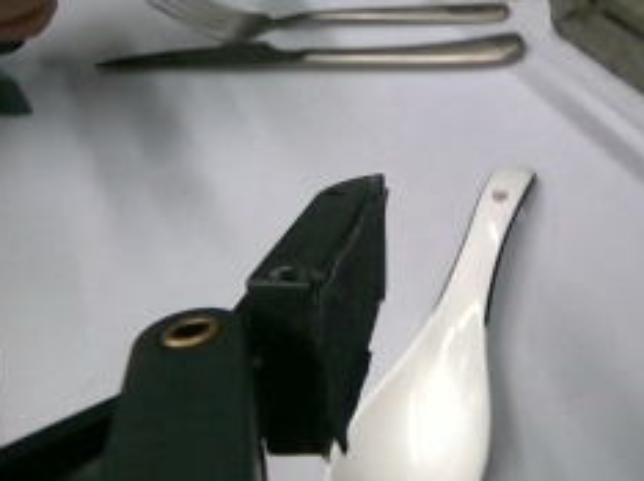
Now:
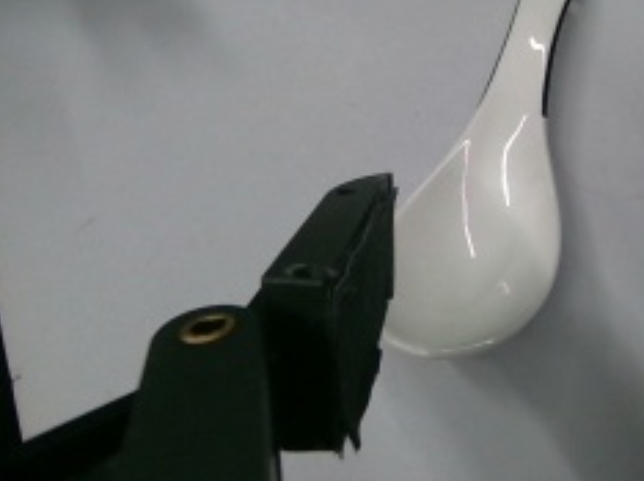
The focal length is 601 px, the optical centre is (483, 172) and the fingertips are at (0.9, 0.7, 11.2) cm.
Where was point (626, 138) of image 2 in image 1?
[553, 345]
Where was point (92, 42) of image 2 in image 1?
[105, 198]
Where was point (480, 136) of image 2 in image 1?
[434, 334]
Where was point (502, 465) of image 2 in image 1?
out of view
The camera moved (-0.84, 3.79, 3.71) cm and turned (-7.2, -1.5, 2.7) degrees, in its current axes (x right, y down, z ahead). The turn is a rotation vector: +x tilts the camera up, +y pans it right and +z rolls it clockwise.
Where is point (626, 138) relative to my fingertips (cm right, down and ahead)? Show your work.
In image 1: (553, 345)
Lens distortion: small
Corrected for the turn = (553, 345) rotated by (7.2, 1.5, -2.7) degrees = (573, 262)
Parallax in y = 262 - 138 = 124 px
Pixels from centre = 262 - 172 = 90 px
Depth = (focal length * move down - pixels from centre * move ahead) / parallax = (601 * 3.79 - 90 * 3.71) / 124 = (2277.79 - 333.9) / 124 = 1943.89 / 124 = 15.7 cm
Right of the camera = (x - centre x) * depth / focal length = (626 - 483) * 15.7 / 601 = 3.7 cm
Down from the camera = (y - centre y) * depth / focal length = (138 - 172) * 15.7 / 601 = -0.9 cm
From the fingertips = (right, down, depth) - fingertips = (3.7, -0.9, 15.7) - (0.9, 0.7, 11.2) = (2.8, -1.6, 4.5) cm
Between the fingers? no
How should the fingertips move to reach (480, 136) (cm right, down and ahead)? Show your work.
In image 1: (434, 334)
Lens distortion: small
Corrected for the turn = (434, 334) rotated by (7.2, 1.5, -2.7) degrees = (457, 257)
Parallax in y = 257 - 136 = 121 px
Pixels from centre = 257 - 172 = 85 px
Depth = (focal length * move down - pixels from centre * move ahead) / parallax = (601 * 3.79 - 85 * 3.71) / 121 = (2277.79 - 315.35) / 121 = 1962.44 / 121 = 16.2 cm
Right of the camera = (x - centre x) * depth / focal length = (480 - 483) * 16.2 / 601 = -0.1 cm
Down from the camera = (y - centre y) * depth / focal length = (136 - 172) * 16.2 / 601 = -1.0 cm
From the fingertips = (right, down, depth) - fingertips = (-0.1, -1.0, 16.2) - (0.9, 0.7, 11.2) = (-1.0, -1.7, 5.0) cm
Between the fingers? no
